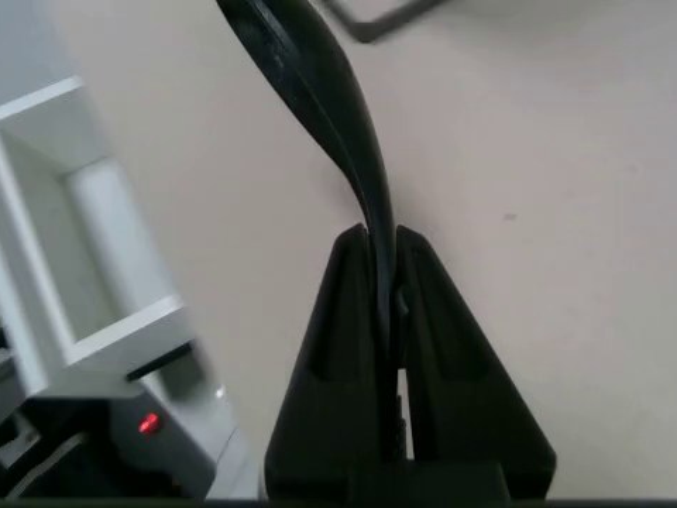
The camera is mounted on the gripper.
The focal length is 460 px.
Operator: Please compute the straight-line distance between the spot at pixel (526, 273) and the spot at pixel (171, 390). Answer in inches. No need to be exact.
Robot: About 25 inches.
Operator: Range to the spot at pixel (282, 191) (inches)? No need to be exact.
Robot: About 8 inches.
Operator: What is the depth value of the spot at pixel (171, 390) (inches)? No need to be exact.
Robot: About 28 inches.
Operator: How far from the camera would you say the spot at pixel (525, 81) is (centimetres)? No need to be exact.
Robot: About 23 centimetres.
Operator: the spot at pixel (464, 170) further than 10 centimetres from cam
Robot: Yes.
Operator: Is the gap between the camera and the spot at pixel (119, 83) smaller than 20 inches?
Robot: Yes.
